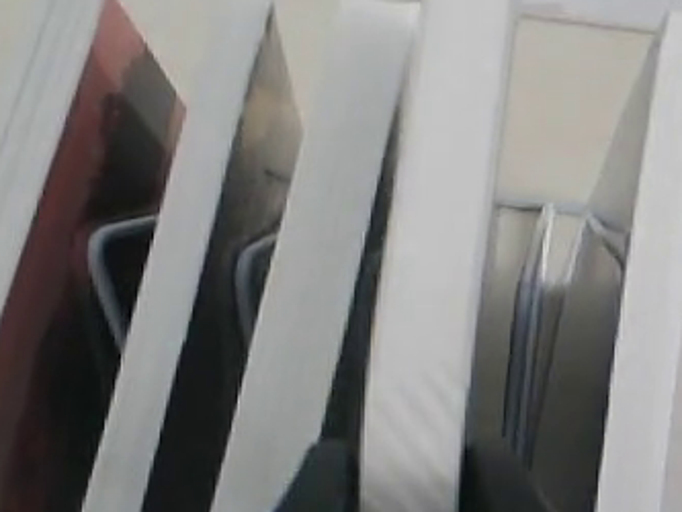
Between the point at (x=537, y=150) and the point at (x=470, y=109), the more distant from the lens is the point at (x=537, y=150).
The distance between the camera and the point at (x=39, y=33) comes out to 9 inches.
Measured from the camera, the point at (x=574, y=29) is 17 inches away.
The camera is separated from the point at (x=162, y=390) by 8 inches.
